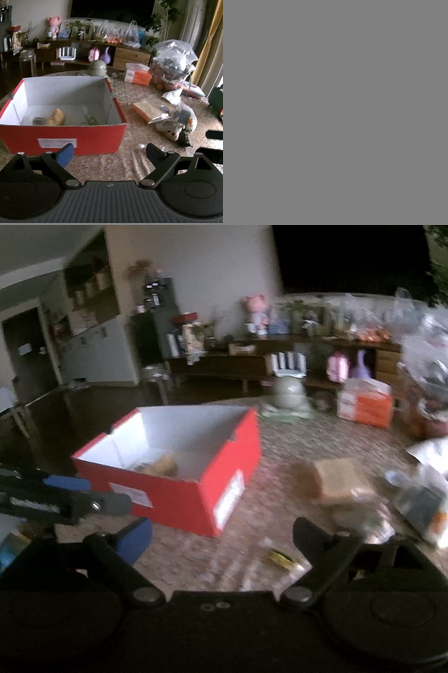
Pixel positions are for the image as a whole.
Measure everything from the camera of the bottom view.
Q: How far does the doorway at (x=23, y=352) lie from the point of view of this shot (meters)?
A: The doorway at (x=23, y=352) sits about 3.705 meters away.
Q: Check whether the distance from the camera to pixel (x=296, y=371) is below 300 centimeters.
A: yep
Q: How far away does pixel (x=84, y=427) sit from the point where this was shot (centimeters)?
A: Estimated at 239.9 centimeters.
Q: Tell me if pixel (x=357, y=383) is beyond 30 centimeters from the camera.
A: yep
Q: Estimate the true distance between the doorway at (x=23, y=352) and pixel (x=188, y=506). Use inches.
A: Approximately 220.5 inches.
